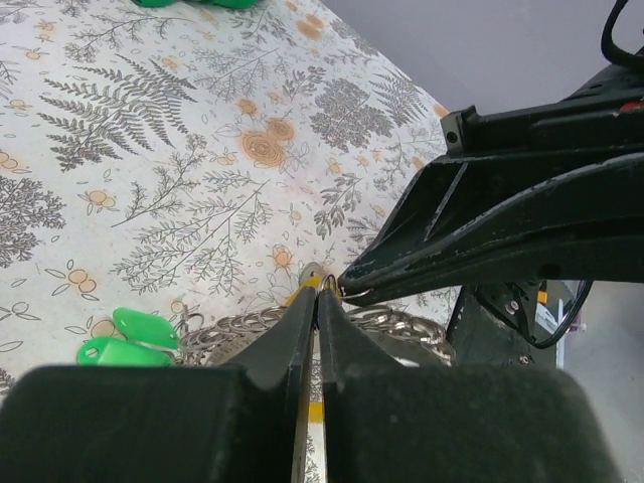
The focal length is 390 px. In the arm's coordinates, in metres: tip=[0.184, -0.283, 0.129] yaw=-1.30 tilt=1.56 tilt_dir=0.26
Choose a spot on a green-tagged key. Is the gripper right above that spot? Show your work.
Green-tagged key: at (144, 327)
Going straight down, the gripper lands at: (222, 389)
Gap right in the picture: about -0.052 m
Gap up in the picture: about 0.026 m
Picture right, in the arm's axes = (cos(yaw), sin(yaw)) = (cos(-1.30), sin(-1.30)) = (0.267, -0.964)
Picture up, in the arm's axes = (-sin(yaw), cos(yaw)) = (0.964, 0.267)
Move = gap right * picture right + gap up * picture up = -0.052 * (0.267, -0.964) + 0.026 * (0.964, 0.267) = (0.011, 0.057) m
Goal = tip + move = (0.184, -0.283) + (0.011, 0.057) = (0.195, -0.226) m
Length of the move = sqrt(0.011^2 + 0.057^2) = 0.058 m
Lined up (within 0.02 m)? 0.058 >= 0.02, so no
